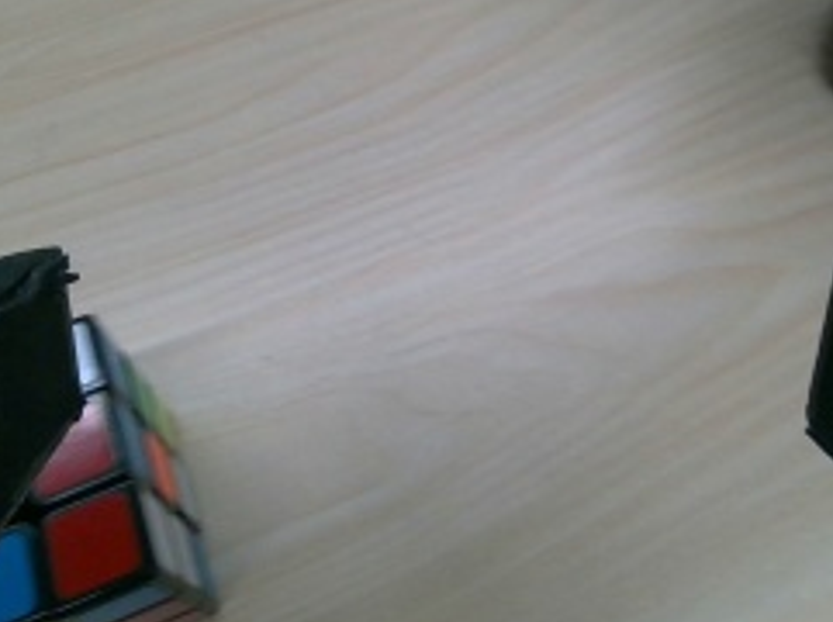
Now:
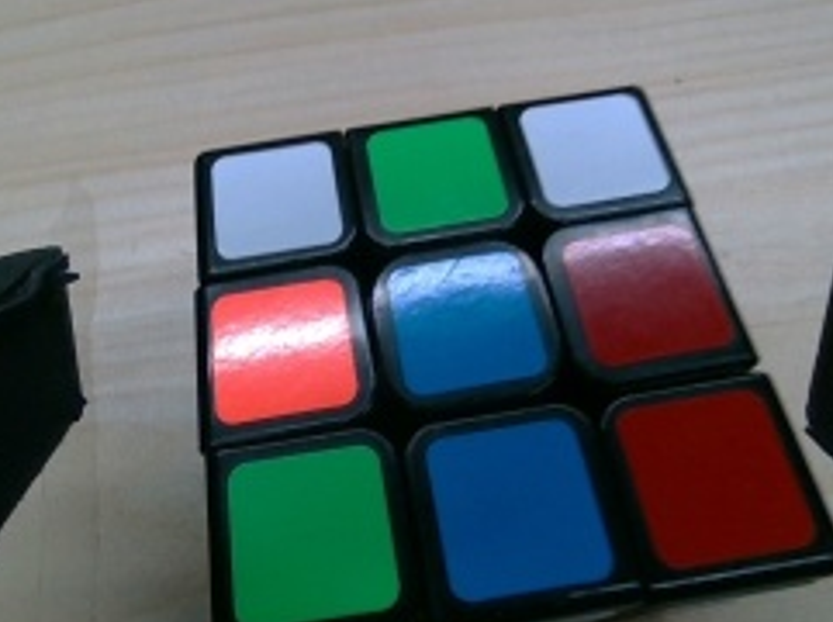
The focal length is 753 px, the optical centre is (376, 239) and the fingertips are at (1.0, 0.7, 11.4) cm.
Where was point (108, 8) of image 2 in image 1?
out of view
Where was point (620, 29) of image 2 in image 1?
[207, 200]
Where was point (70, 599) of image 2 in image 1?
out of view
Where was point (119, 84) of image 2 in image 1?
out of view
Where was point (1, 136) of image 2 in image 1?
out of view
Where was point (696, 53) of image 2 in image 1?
[258, 209]
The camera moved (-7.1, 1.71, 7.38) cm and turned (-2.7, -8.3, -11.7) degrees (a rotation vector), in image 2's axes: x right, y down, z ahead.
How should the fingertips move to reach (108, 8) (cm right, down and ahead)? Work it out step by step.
Match in image 1: out of view, so can't triangulate
Estimated depth ≈ 19.0 cm
Right of the camera = (x − centre x) × depth ÷ focal length = (108 − 376) × 19.0 ÷ 753 = -6.8 cm
Down from the camera = (y − centre y) × depth ÷ focal length = (8 − 239) × 19.0 ÷ 753 = -5.8 cm
Offset = (right, down, depth) − fingertips = (-6.8, -5.8, 19.0) − (1.0, 0.7, 11.4) = (-7.8, -6.5, 7.6) cm
Would closing now pinch that exact spot? no
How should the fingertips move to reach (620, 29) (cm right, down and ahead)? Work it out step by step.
Match in image 1: (207, 200)
Lens distortion: small
Corrected for the turn = (207, 200) rotated by (2.7, 8.3, 11.7) degrees = (332, 144)
Parallax in x = 332 − 620 = -288 px
Pixels from centre = 332 − 376 = -44 px
Depth = (focal length × move right − pixels from centre × move ahead) ÷ parallax = (753 × (-7.1) − (-44) × 7.38) ÷ (-288) = (-5346.3 − (-324.72)) ÷ (-288) = -5021.58 ÷ (-288) = 17.4 cm
Right of the camera = (x − centre x) × depth ÷ focal length = (620 − 376) × 17.4 ÷ 753 = 5.6 cm
Down from the camera = (y − centre y) × depth ÷ focal length = (29 − 239) × 17.4 ÷ 753 = -4.9 cm
Offset = (right, down, depth) − fingertips = (5.6, -4.9, 17.4) − (1.0, 0.7, 11.4) = (4.6, -5.6, 6.0) cm
Would closing now pinch that exact spot? no
